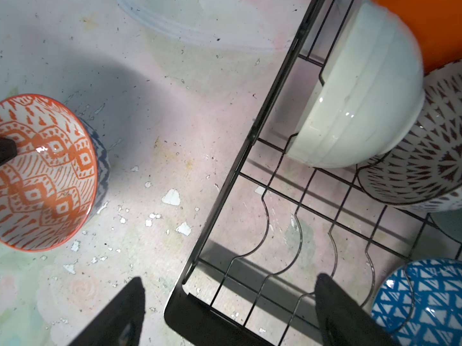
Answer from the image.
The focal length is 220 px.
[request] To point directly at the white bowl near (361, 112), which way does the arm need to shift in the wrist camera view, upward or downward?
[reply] up
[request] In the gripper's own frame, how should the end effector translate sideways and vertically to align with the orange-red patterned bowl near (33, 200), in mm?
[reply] left 183 millimetres, down 34 millimetres
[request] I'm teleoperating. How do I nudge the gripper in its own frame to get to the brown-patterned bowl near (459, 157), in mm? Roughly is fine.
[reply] right 184 millimetres, up 14 millimetres, forward 93 millimetres
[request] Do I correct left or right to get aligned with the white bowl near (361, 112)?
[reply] right
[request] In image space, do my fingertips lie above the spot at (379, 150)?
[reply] no
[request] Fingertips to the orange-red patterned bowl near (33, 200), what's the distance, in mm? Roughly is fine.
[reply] 213 millimetres
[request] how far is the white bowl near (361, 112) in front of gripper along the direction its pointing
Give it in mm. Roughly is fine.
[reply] 68 millimetres
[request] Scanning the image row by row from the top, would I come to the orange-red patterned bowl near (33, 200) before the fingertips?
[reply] yes
